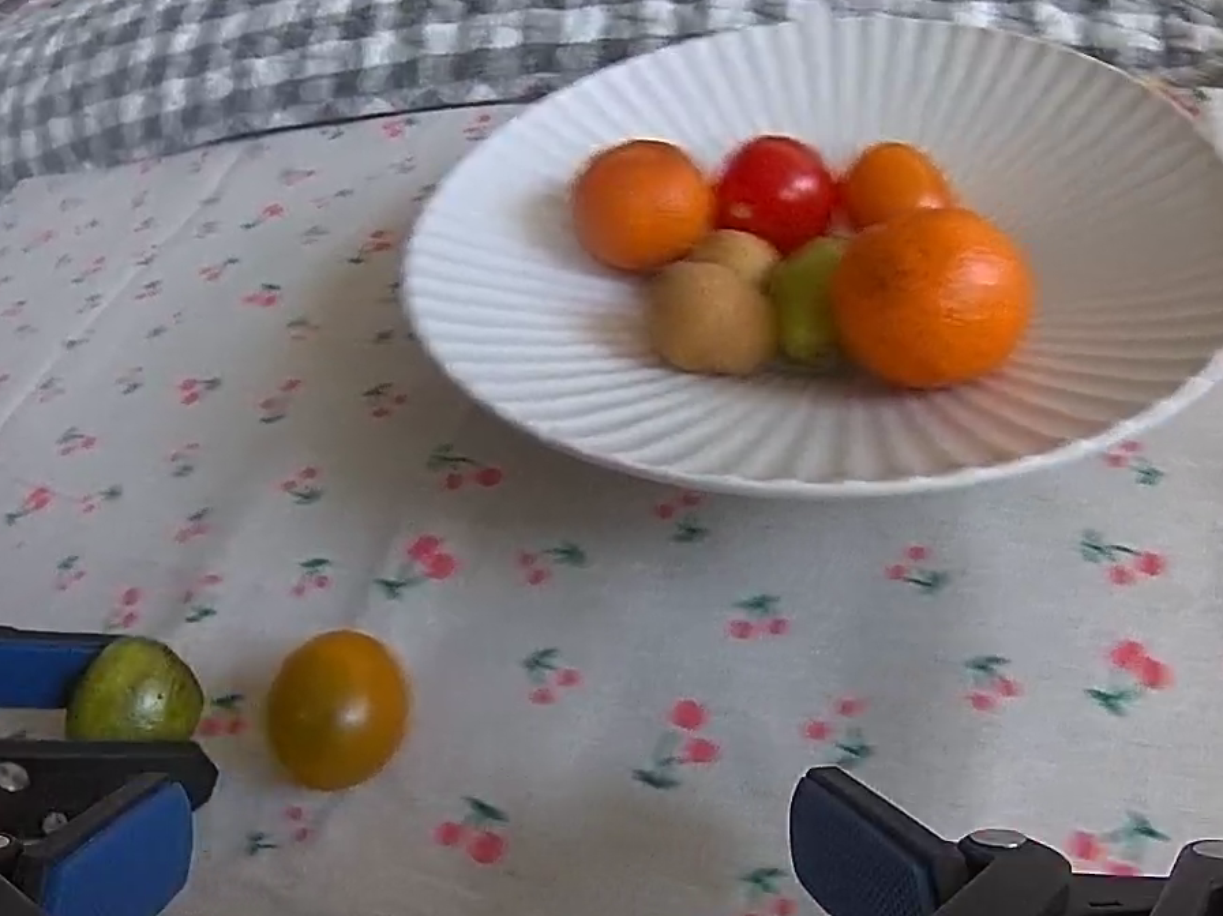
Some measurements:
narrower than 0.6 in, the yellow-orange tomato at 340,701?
no
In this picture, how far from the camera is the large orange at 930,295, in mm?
Depth: 184 mm.
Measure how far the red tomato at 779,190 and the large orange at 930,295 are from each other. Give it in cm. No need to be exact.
7 cm or so.
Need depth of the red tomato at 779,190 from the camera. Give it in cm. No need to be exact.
About 24 cm.
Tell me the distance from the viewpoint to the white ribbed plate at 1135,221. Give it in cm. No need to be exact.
About 21 cm.
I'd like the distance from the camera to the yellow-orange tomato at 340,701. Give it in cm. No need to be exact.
Roughly 19 cm.
